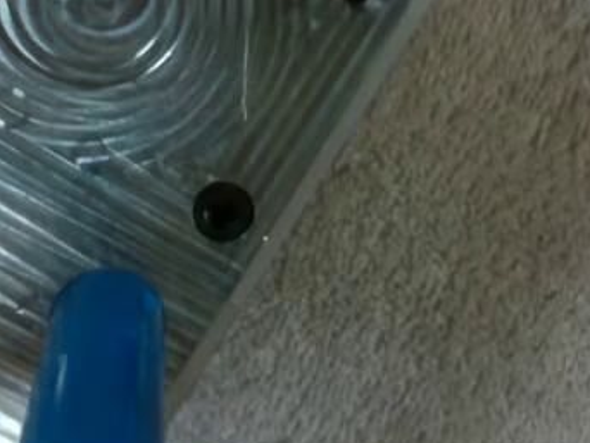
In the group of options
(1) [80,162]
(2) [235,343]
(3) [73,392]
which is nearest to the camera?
(3) [73,392]

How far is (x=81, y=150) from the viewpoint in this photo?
177 mm

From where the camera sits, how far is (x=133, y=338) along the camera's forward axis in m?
0.158

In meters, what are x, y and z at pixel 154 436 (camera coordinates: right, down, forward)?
(-0.018, 0.027, 0.135)

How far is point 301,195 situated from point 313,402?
0.258 ft

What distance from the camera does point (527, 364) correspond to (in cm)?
26.1

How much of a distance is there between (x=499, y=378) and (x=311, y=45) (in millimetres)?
114

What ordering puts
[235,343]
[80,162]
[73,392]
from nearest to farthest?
[73,392] → [80,162] → [235,343]

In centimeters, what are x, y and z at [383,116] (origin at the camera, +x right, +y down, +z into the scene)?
(2.1, -2.5, 24.7)

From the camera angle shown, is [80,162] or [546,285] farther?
[546,285]

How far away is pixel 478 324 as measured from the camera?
0.844 ft

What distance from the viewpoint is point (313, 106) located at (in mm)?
185

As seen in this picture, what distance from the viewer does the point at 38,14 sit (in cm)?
17.5

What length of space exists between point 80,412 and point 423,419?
0.140m

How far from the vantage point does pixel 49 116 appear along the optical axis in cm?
17.6

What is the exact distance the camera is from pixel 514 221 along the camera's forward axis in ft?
0.842

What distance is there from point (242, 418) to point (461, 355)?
5.6 centimetres

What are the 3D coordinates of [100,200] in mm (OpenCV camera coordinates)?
(-32, -3, 179)

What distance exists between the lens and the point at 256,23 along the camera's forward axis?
0.596 ft

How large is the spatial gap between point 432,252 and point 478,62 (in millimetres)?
47

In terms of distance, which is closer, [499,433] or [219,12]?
[219,12]

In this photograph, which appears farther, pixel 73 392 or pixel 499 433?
pixel 499 433
